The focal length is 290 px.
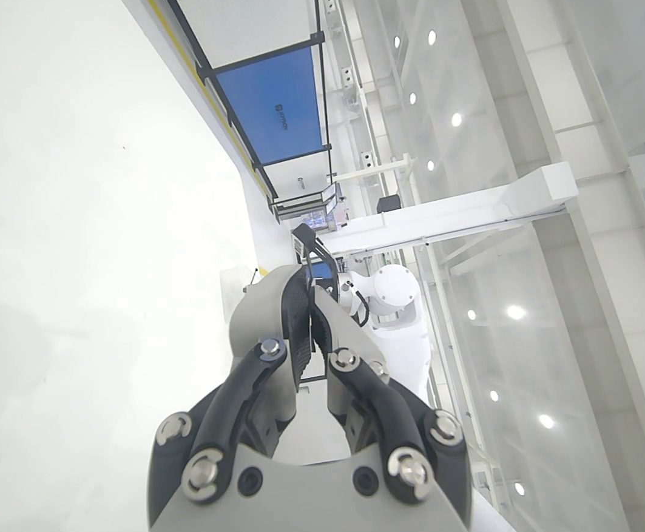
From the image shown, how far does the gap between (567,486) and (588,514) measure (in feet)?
0.99

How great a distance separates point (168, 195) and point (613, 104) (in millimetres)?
3775

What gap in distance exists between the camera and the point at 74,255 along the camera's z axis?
0.647 feet

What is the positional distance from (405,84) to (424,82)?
0.53 meters

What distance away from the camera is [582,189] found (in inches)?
107.28

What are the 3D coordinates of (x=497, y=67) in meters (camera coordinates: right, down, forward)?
(1.984, -2.270, 3.370)

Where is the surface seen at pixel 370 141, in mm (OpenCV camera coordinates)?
(802, -2102, 4867)

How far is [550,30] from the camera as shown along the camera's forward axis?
9.434ft

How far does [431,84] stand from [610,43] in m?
2.06

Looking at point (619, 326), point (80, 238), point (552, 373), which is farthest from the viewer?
point (552, 373)

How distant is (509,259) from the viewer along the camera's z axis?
3.64m

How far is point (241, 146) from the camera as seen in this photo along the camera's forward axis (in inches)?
128.58

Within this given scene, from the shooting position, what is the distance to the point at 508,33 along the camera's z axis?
3.05 meters

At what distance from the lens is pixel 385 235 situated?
375.6cm

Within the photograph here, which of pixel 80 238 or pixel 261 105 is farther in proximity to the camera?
pixel 261 105

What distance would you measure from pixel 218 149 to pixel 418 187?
481.9cm

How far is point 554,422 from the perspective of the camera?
3183mm

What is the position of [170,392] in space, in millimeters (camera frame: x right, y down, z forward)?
(-158, 131, 266)

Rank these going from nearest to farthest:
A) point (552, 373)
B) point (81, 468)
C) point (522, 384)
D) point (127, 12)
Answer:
1. point (81, 468)
2. point (127, 12)
3. point (552, 373)
4. point (522, 384)

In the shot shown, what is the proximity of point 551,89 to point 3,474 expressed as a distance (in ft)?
13.14

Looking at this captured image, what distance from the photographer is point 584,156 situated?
8.999 ft

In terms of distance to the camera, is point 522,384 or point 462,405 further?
point 462,405

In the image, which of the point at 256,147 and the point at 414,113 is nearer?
the point at 256,147
